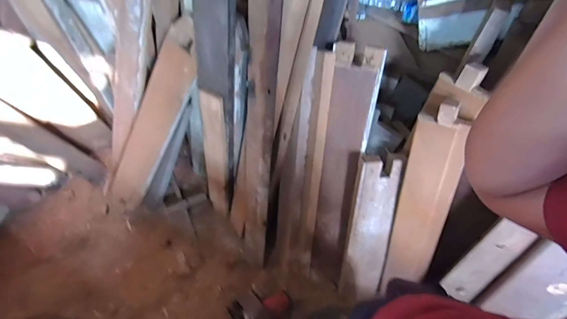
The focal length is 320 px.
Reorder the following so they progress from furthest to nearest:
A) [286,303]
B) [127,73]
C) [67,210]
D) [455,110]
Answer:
[67,210]
[286,303]
[127,73]
[455,110]

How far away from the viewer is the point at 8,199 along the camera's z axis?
1.461 m

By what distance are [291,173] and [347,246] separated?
326mm

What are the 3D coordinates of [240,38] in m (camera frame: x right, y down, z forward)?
(-0.117, -0.329, 0.869)

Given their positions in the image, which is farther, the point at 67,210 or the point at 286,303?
the point at 67,210

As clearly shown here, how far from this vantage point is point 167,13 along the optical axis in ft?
3.281

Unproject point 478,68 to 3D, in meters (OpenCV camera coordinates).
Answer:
(0.465, -0.216, 0.762)

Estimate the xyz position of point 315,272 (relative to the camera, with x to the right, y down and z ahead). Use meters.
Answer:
(0.123, 0.437, 1.242)

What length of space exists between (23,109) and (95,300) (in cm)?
86.9

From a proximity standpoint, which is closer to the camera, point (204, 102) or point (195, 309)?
point (204, 102)

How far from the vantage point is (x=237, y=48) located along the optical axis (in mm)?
880

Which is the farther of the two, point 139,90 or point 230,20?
point 139,90

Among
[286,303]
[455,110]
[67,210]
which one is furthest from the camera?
[67,210]

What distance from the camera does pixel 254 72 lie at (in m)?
0.878

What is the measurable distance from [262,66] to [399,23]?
49.2cm

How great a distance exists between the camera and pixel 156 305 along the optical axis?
4.382 ft

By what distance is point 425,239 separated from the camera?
102.6cm

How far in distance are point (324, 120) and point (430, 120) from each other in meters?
0.306

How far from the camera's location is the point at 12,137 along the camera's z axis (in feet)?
4.229

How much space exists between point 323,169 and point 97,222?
1090 millimetres

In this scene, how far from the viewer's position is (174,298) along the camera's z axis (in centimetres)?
132.7

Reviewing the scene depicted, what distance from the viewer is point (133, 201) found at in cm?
140.5

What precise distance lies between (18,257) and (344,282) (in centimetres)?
141.7
